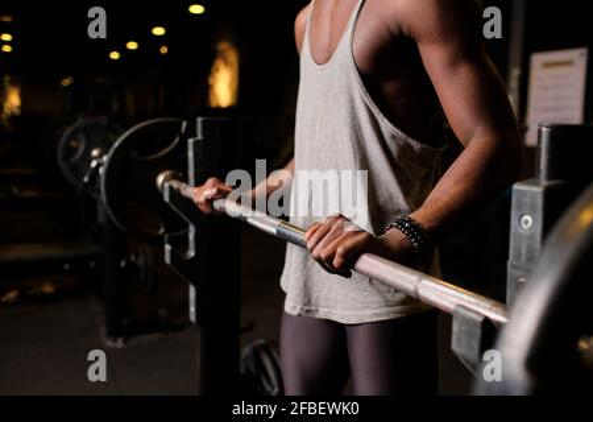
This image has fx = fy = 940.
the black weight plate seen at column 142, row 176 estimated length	46 cm.
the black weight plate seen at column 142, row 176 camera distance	374 cm.
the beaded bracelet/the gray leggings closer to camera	The beaded bracelet.
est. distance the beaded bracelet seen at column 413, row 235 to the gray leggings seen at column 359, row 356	51 cm.
